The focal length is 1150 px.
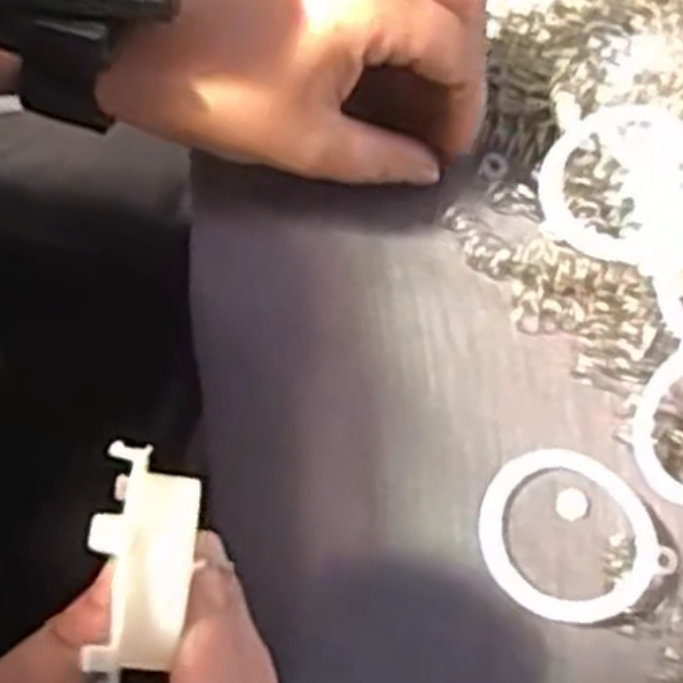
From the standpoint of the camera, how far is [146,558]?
24.4 centimetres

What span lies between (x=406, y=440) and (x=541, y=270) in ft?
0.24

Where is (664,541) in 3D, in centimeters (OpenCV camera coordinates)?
(10.3, 6.3, 36.2)

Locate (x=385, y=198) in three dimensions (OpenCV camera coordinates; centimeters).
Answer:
(1.4, -4.7, 38.4)

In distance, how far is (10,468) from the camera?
457 millimetres

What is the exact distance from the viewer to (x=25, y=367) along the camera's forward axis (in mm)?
478

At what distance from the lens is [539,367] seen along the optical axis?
371 mm

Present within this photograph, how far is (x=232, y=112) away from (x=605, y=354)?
0.14m

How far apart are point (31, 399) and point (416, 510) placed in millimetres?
194

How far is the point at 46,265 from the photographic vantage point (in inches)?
19.49

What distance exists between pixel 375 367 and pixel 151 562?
0.453 ft

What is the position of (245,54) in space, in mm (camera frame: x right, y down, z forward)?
(-27, -79, 326)

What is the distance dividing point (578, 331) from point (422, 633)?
11.0 centimetres

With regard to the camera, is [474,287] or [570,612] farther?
[474,287]

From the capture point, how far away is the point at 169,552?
0.25 meters

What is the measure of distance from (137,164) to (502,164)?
21.8 cm

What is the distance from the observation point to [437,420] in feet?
1.19

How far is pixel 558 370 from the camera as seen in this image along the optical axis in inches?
14.63

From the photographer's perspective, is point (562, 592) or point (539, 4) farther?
point (539, 4)

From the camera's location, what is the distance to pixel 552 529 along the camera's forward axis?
36.2cm

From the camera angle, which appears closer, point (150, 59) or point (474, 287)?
point (150, 59)
